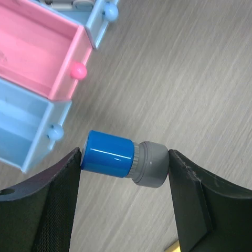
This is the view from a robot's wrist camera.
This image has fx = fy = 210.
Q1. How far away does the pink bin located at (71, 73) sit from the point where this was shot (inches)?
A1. 8.8 inches

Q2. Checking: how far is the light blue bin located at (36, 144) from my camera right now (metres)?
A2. 0.198 metres

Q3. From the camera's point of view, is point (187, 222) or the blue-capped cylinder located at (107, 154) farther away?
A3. the blue-capped cylinder located at (107, 154)

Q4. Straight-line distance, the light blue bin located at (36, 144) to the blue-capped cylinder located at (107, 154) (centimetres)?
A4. 10.0 centimetres

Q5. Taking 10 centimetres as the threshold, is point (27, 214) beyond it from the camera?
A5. no

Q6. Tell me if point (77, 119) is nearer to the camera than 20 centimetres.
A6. no

